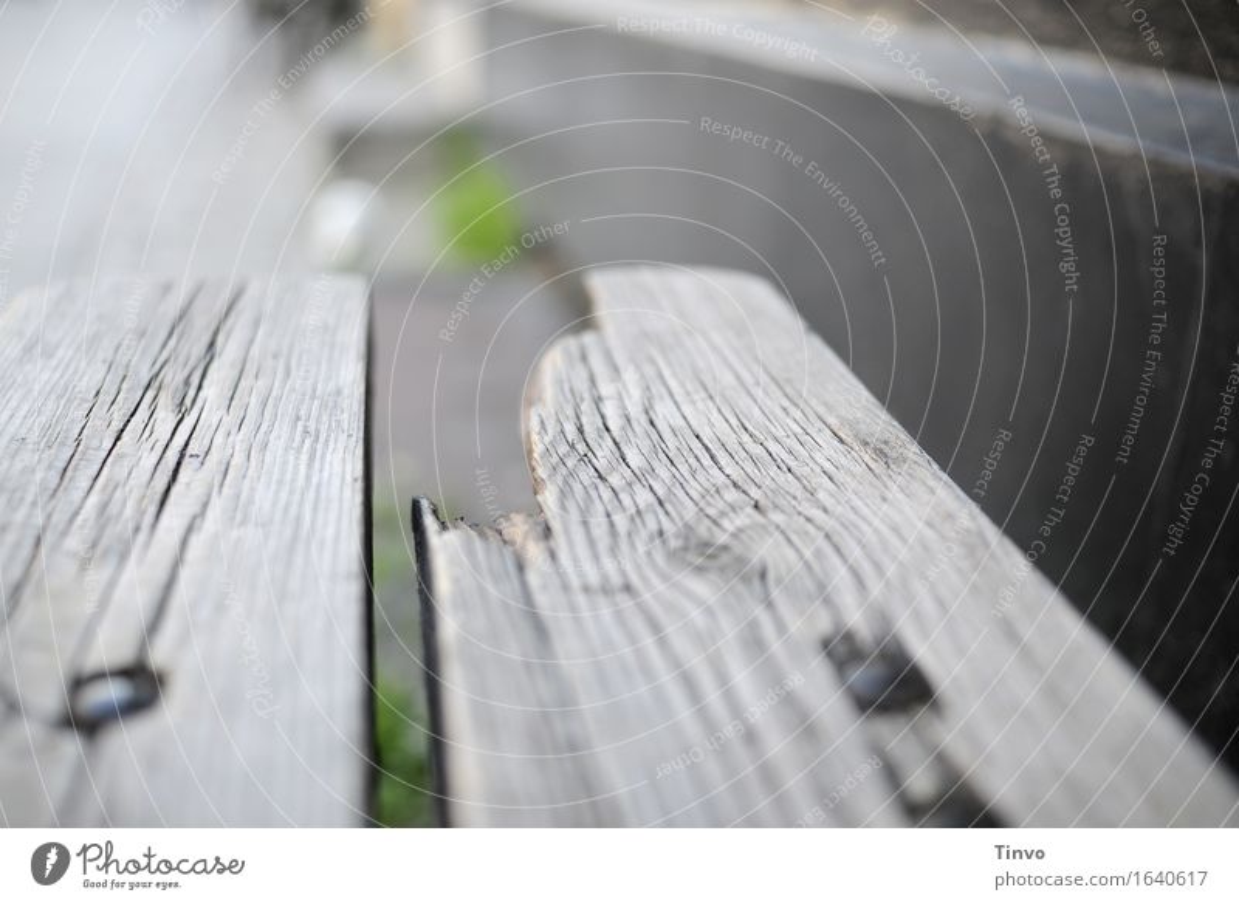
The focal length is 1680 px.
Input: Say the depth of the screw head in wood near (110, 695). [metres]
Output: 0.352 m
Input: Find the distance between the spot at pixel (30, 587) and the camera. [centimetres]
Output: 36.4 cm
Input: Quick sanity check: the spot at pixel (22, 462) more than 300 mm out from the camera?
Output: yes
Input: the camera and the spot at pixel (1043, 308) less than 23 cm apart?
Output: no
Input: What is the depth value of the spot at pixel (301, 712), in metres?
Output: 0.349 m
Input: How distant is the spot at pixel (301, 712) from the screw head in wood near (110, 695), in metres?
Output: 0.041 m
